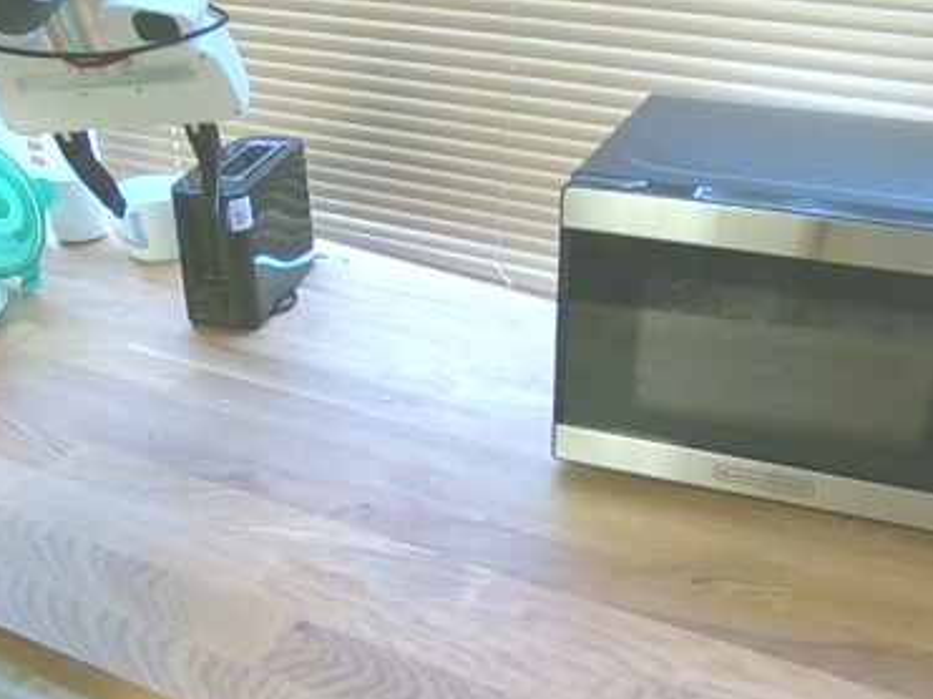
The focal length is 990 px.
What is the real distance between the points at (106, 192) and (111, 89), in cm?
11.0
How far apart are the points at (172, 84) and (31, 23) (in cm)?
14.9
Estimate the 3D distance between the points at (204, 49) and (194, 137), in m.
0.092
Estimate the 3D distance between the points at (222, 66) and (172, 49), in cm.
3.7
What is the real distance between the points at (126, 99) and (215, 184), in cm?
10.0
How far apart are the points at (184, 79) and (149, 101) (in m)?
0.037
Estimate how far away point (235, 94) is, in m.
0.772
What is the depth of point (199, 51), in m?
0.739
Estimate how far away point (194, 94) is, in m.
0.774
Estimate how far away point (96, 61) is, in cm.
73.8
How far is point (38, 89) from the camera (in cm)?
76.9
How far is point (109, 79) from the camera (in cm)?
76.6
